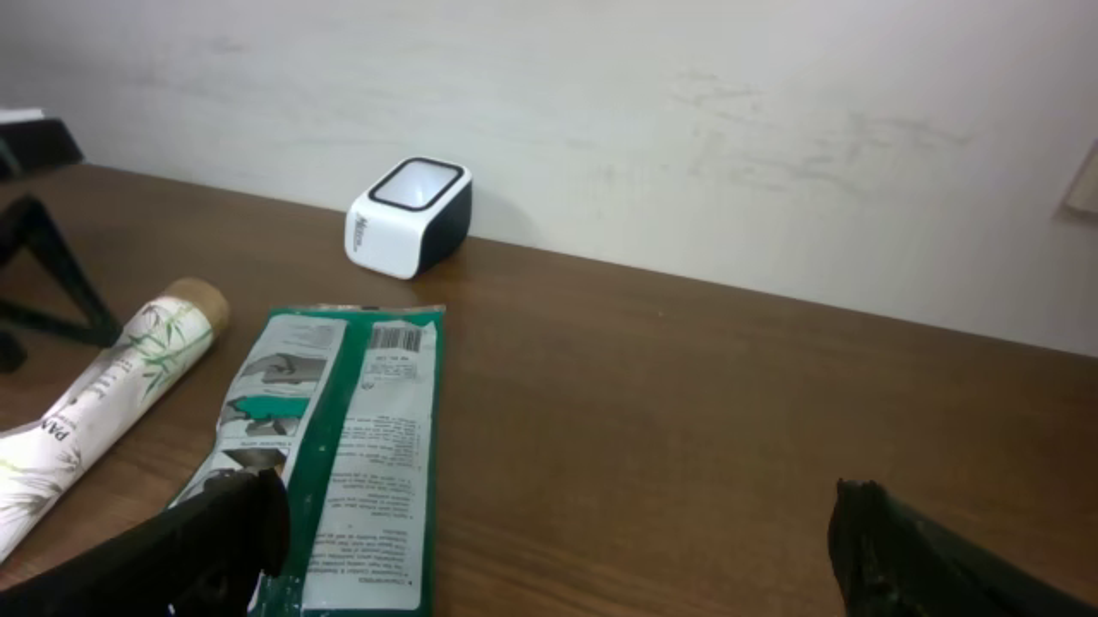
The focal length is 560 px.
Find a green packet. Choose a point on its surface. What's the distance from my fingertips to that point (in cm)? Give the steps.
Where the fingertips would meet: pixel (542, 510), depth ≈ 9.5 cm
Green packet: pixel (330, 408), depth ≈ 33.8 cm
Ahead = object depth - fingertip depth = 33.8 - 9.5 = 24.3 cm
Right of the fingertips ≈ -13.0 cm
Down from the fingertips ≈ 2.8 cm
Total distance = √(ahead² + right² + down²) = √(24.3² + (-13.0)² + 2.8²) = 27.7 cm
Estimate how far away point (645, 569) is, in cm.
28.7
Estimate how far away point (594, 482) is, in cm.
33.7
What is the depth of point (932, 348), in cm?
53.1
